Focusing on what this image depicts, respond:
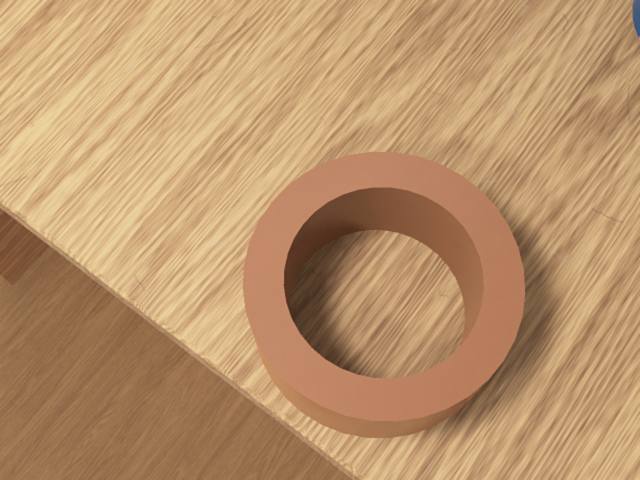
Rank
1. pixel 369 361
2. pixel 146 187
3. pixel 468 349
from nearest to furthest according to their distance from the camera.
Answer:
pixel 468 349 < pixel 369 361 < pixel 146 187

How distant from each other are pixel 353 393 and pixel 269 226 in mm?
72

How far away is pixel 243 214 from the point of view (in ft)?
1.283

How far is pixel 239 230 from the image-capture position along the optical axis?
1.274ft

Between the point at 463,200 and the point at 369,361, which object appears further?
the point at 369,361

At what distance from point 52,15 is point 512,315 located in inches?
10.51

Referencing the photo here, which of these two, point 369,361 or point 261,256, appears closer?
point 261,256

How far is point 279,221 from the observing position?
338 millimetres

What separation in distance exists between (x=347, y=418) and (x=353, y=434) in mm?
40

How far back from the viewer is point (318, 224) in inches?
13.99

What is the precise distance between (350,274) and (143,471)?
0.957m

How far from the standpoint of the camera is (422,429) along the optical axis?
0.354m

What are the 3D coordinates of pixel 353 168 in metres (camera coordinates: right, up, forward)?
(0.013, 0.028, 0.346)

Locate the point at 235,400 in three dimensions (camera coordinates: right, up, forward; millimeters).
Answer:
(-124, -236, 1277)

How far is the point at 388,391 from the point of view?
1.035 feet

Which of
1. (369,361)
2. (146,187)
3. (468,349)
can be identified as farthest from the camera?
(146,187)

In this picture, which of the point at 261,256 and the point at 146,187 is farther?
the point at 146,187

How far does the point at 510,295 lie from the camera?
1.074 feet

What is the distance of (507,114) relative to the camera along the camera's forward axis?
1.336 ft

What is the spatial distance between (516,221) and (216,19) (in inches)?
6.89

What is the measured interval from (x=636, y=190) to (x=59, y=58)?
10.95 inches

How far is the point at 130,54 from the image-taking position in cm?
42.0

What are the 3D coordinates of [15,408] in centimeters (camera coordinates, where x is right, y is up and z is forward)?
(-44.7, -24.7, 127.6)
